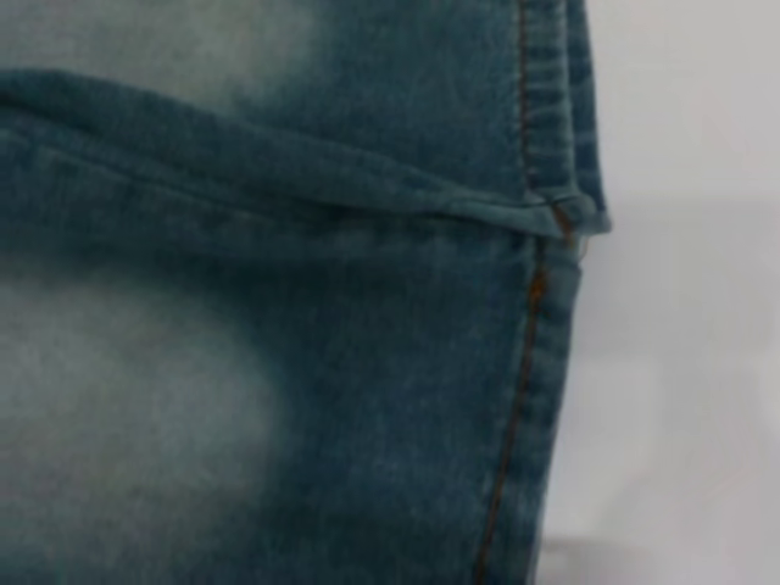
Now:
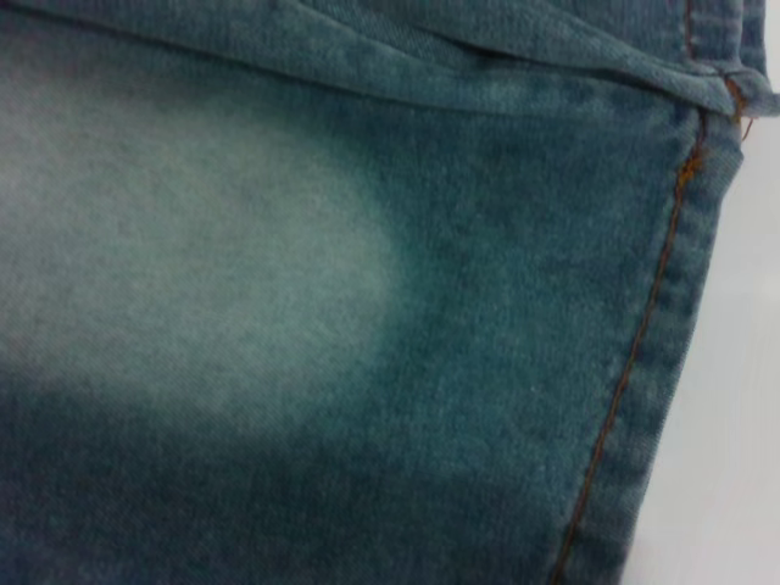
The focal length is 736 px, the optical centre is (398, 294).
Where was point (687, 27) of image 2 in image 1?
[525, 160]
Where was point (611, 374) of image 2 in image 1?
[485, 490]
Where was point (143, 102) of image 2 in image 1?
[31, 283]
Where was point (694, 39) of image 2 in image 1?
[531, 170]
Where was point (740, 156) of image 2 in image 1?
[578, 272]
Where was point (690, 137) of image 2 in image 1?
[530, 260]
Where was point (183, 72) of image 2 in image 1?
[67, 251]
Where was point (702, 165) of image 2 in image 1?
[547, 283]
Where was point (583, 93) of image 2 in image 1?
[425, 233]
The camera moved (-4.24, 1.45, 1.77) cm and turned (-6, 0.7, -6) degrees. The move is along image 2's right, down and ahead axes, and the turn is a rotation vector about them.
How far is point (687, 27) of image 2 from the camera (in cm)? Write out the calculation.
In image 1: (525, 160)
Lens distortion: small
With the camera's turn undone = (525, 160) rotated by (6, -0.7, 6) degrees = (536, 93)
Parallax in x = 536 - 687 = -151 px
Pixels from centre = 536 - 398 = 138 px
Depth = (focal length · move right - pixels from centre · move ahead) / parallax = (736 · (-4.24) - 138 · 1.77) / (-151) = (-3120.64 - 244.26) / (-151) = -3364.9 / (-151) = 22.3 cm
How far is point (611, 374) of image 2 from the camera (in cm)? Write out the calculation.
In image 1: (485, 490)
Lens distortion: small
With the camera's turn undone = (485, 490) rotated by (6, -0.7, 6) degrees = (458, 417)
Parallax in x = 458 - 611 = -153 px
Pixels from centre = 458 - 398 = 60 px
Depth = (focal length · move right - pixels from centre · move ahead) / parallax = (736 · (-4.24) - 60 · 1.77) / (-153) = (-3120.64 - 106.2) / (-153) = -3226.84 / (-153) = 21.1 cm
